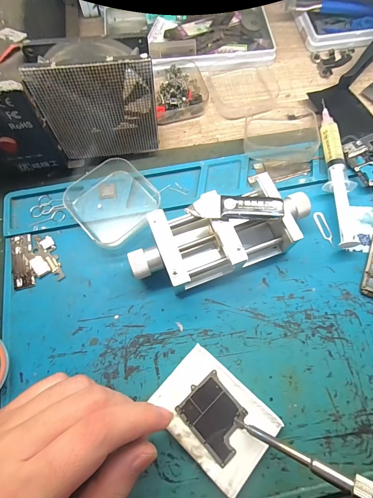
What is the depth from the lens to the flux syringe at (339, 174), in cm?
23.3
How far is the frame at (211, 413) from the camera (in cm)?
17.5
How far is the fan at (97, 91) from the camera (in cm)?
20.7
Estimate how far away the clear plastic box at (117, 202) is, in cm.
22.5
